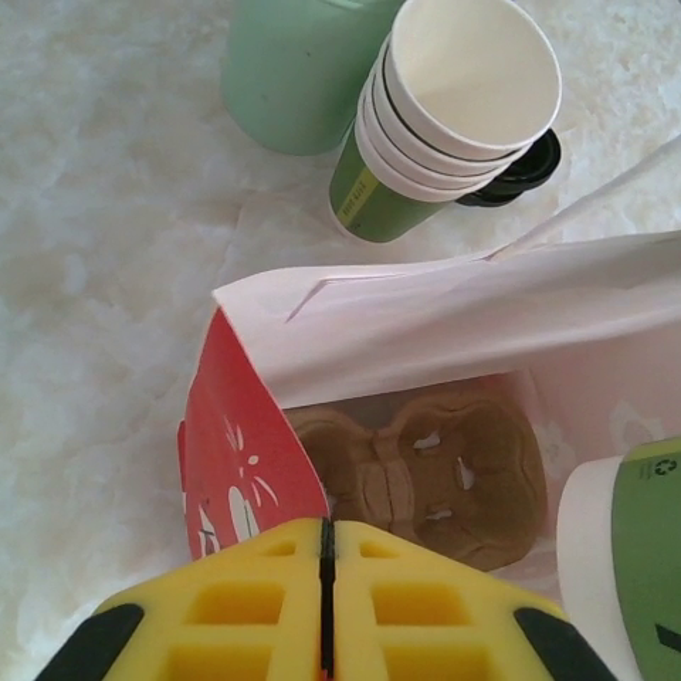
How far forward, along the gripper's axis, is the green container at (300, 64) from the tips of the jaws?
Answer: 0.282 m.
Relative to the claw's center line in the wrist camera, how far up or down is the green container at (300, 64)?
Answer: 0.077 m up.
How much do the fingers need to go left or right to get in line with the green container at (300, 64)?
Answer: 0.017 m to the left.
